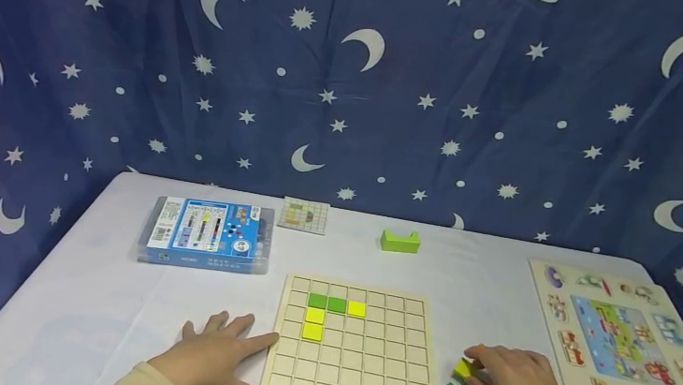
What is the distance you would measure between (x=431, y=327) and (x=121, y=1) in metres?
0.681

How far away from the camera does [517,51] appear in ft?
2.175

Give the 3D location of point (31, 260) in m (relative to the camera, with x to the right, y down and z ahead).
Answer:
(-0.457, 0.111, 0.605)

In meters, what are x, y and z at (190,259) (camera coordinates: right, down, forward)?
(-0.230, 0.114, 0.655)

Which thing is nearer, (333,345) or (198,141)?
(333,345)

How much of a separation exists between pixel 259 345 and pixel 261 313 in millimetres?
71

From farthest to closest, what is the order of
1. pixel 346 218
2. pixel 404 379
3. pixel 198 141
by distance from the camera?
pixel 346 218 → pixel 198 141 → pixel 404 379

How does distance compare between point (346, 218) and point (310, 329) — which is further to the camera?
point (346, 218)

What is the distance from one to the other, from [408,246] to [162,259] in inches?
16.21

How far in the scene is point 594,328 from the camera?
2.431ft

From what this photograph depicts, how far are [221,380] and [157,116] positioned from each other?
0.484 metres

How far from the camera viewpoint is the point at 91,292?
0.590 m

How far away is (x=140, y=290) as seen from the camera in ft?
1.999

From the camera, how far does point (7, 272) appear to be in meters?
0.553

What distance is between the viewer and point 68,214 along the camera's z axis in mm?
692

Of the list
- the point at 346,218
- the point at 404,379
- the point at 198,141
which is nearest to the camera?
the point at 404,379

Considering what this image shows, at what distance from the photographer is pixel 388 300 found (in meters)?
0.702

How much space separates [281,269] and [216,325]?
173 mm

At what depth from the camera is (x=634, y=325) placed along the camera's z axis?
0.767 m

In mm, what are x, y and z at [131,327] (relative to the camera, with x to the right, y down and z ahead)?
(-280, 199, 560)

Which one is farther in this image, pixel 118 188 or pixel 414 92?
pixel 118 188

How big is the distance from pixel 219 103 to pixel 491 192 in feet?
1.667

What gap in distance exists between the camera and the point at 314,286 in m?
0.690
